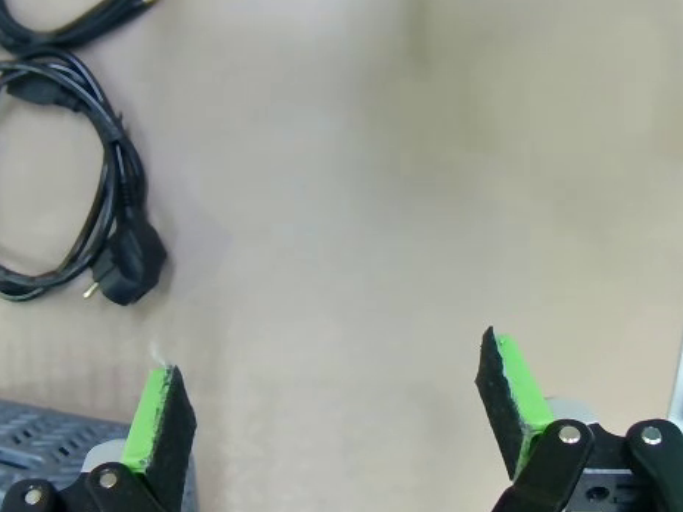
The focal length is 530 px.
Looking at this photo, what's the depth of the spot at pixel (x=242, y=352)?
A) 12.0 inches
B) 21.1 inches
A
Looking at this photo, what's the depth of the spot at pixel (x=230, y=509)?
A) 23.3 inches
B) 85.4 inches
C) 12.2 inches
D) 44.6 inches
C
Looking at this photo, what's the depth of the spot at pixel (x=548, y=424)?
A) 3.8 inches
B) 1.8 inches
A
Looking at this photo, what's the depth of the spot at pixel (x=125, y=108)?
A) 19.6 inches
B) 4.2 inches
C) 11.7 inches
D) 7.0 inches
C
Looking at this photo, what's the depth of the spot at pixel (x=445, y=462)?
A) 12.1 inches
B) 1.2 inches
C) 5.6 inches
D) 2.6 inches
A
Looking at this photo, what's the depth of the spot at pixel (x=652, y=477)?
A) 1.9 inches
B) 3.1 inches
B
